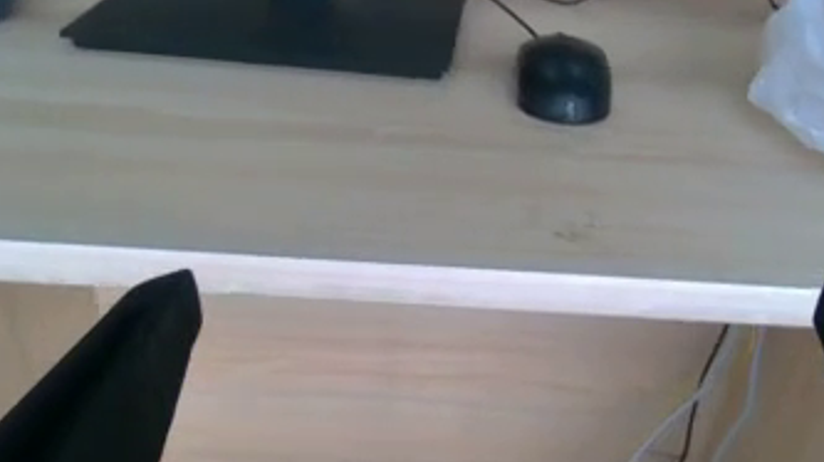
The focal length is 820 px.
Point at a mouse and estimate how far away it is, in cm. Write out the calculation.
Pixel: (562, 65)
Edge pixels: (518, 80), (609, 80)
Apparent span = 609 - 518 = 91 px
Physical span ≈ 4.9 cm
Depth = focal length · physical span / apparent span = 820 · 4.9 / 91 = 44.2 cm
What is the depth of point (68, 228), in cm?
31.1
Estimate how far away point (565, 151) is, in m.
0.41
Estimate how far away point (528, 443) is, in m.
1.00
